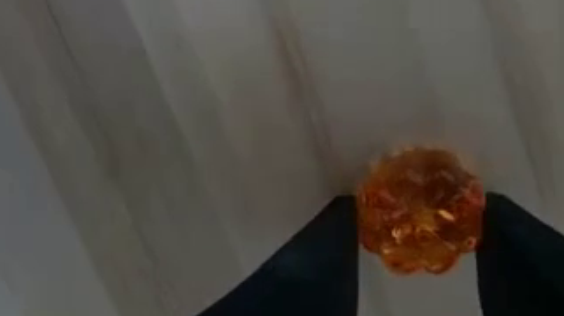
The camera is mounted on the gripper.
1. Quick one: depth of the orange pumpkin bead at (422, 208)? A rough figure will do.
approx. 0.10 meters
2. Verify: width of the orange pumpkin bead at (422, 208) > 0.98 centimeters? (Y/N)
Y
